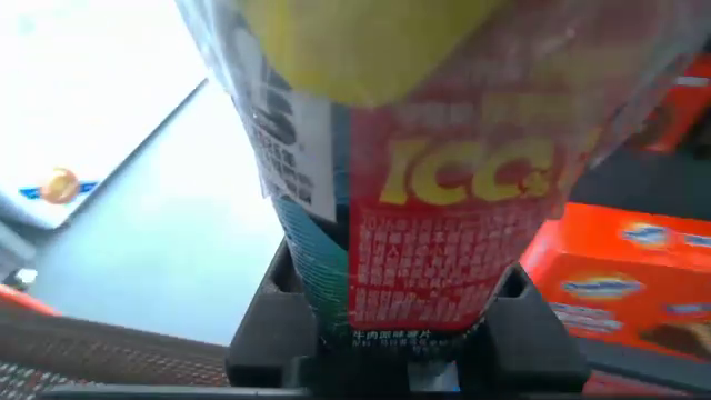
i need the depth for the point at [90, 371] Approx. 0.366m
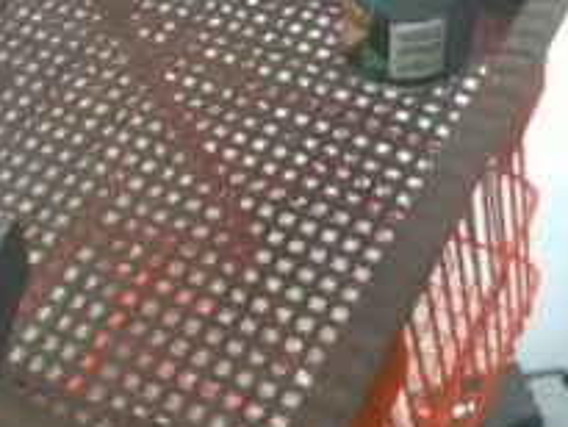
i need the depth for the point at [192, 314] Approx. 0.384m
